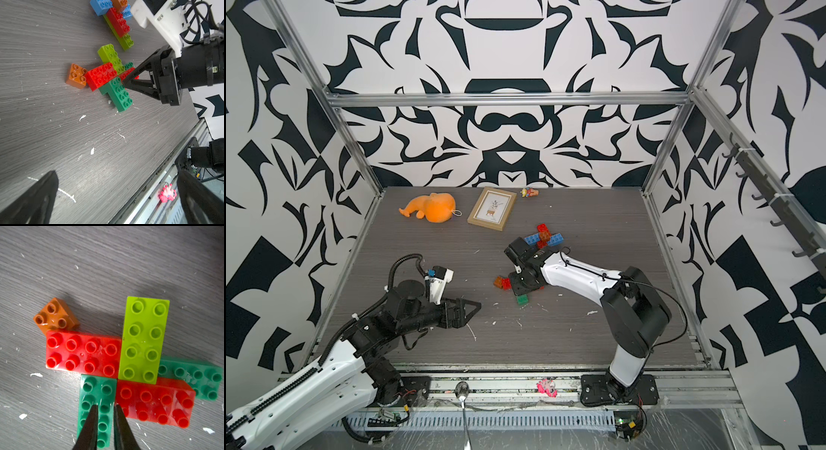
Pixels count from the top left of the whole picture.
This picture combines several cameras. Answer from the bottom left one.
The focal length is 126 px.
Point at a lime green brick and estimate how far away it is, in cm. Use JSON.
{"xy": [143, 340], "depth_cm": 9.5}
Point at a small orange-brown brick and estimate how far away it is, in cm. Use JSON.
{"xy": [55, 315], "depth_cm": 12.3}
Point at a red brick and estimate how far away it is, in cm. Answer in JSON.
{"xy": [83, 354], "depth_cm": 10.8}
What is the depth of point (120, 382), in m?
0.10
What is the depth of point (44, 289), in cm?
14.1
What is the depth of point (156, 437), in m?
0.15
